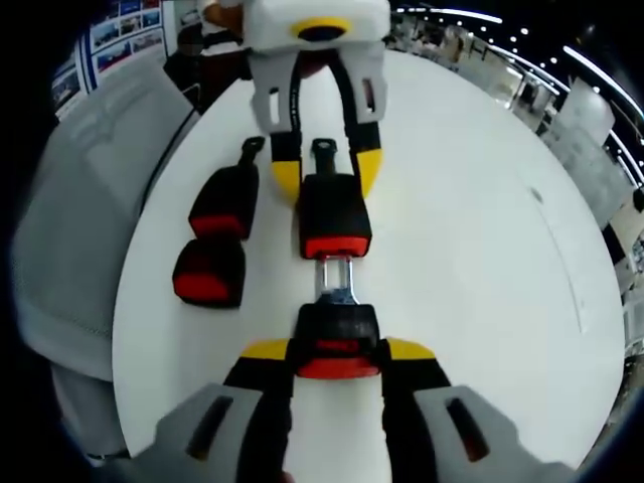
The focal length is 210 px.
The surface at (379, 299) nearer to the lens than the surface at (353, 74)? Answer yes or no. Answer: no
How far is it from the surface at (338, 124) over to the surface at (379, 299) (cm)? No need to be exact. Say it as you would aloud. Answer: twenty-five centimetres
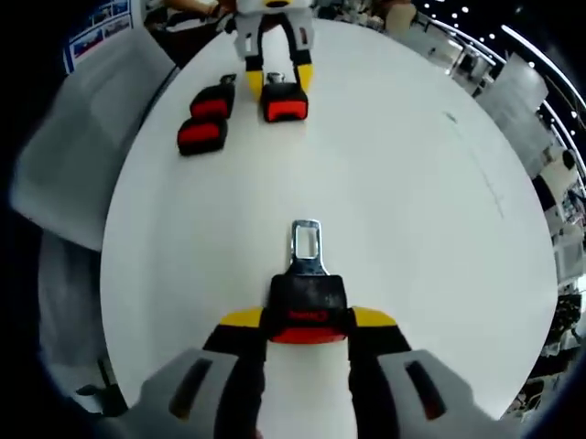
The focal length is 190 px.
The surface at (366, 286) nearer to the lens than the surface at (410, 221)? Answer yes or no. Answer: yes
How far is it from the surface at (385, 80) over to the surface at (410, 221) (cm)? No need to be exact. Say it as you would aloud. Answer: thirty-six centimetres
